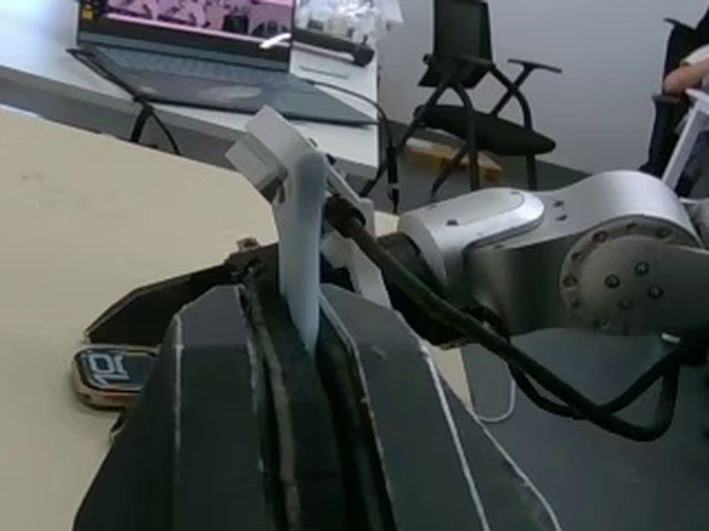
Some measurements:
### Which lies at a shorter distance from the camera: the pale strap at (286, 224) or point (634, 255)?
The pale strap at (286, 224)

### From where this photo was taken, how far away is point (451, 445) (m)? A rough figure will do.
Around 0.07 m

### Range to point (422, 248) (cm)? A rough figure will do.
Around 35 cm

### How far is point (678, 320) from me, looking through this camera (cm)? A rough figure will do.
Around 35 cm

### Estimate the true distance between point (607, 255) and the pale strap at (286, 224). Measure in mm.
Around 278 mm

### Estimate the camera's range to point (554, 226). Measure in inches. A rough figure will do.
Around 14 in

